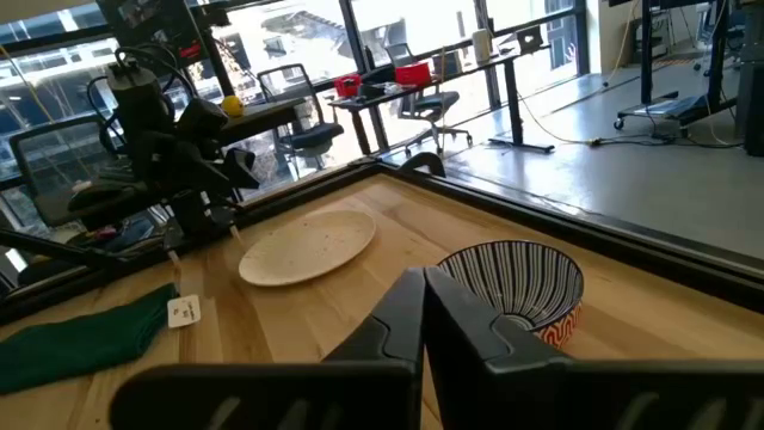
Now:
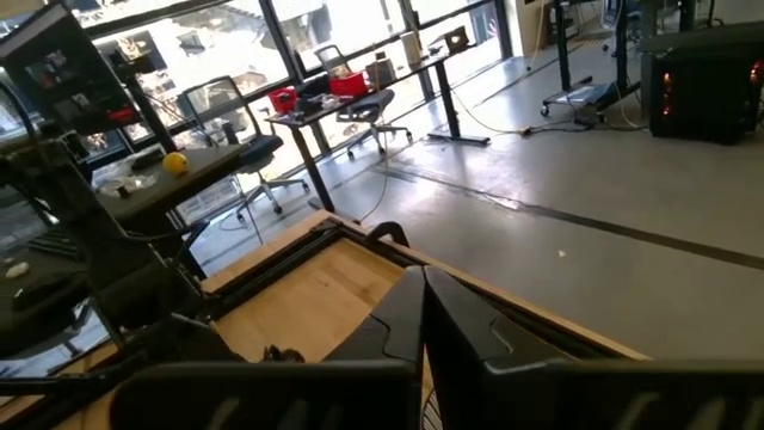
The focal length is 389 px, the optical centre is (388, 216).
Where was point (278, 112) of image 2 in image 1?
[341, 97]
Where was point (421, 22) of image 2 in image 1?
[496, 30]
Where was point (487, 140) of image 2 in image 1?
[551, 148]
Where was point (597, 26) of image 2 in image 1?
[689, 47]
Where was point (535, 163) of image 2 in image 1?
[602, 173]
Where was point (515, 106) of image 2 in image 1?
[585, 119]
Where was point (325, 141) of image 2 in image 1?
[385, 138]
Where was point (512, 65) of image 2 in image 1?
[588, 81]
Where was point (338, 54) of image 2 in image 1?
[408, 54]
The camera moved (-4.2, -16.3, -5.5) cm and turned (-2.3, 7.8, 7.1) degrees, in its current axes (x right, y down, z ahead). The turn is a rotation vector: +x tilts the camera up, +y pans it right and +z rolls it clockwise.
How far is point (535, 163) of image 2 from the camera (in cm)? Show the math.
In image 1: (602, 173)
Lens distortion: small
Corrected for the turn = (602, 173) rotated by (2.3, -7.8, -7.1) degrees = (531, 139)
Shift in y = 139 - 163 = -24 px
Pixels from centre = 139 - 216 = -77 px
Depth = (focal length × move down - pixels from centre × move ahead) / shift = (389 × (-16.3) - (-77) × (-5.5)) / (-24) = (-6340.7 - 423.5) / (-24) = -6764.2 / (-24) = 281.8 cm
